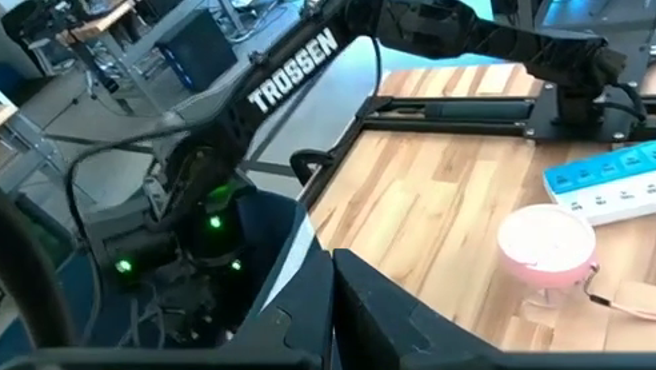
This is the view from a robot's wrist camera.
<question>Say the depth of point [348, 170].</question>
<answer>about 80.2 centimeters</answer>
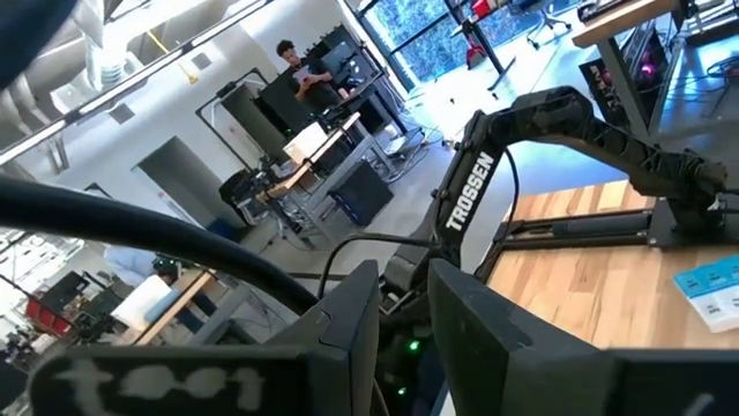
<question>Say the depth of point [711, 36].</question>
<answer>about 216.8 centimeters</answer>
